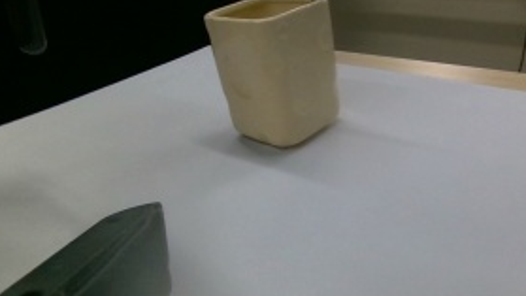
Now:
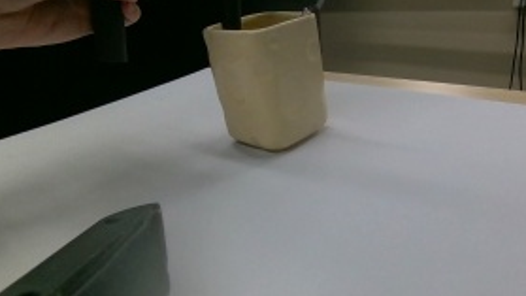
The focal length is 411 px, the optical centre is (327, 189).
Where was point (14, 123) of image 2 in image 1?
[9, 104]
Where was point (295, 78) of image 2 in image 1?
[305, 70]
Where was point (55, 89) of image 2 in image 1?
[50, 68]
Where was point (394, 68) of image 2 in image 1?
[401, 39]
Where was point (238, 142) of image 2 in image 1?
[244, 136]
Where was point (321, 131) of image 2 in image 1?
[332, 124]
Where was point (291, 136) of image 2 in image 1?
[301, 132]
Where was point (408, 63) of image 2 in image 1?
[415, 33]
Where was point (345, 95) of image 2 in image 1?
[356, 80]
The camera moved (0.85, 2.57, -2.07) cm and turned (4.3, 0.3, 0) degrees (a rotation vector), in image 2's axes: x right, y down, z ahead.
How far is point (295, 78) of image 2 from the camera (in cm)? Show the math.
In image 1: (305, 70)
Lens distortion: small
With the camera's turn undone = (305, 70) rotated by (-4.3, -0.3, 0) degrees = (303, 103)
Parallax in y = 103 - 78 = 25 px
Pixels from centre = 103 - 189 = -86 px
Depth = (focal length × move down - pixels from centre × move ahead) / parallax = (411 × 2.57 - (-86) × (-2.07)) / 25 = (1056.27 - 178.02) / 25 = 878.25 / 25 = 35.1 cm
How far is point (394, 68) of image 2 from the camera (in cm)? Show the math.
In image 1: (401, 39)
Lens distortion: small
With the camera's turn undone = (401, 39) rotated by (-4.3, -0.3, 0) degrees = (397, 73)
Parallax in y = 73 - 68 = 5 px, too small to triangulate
Depth ≈ 166.2 cm
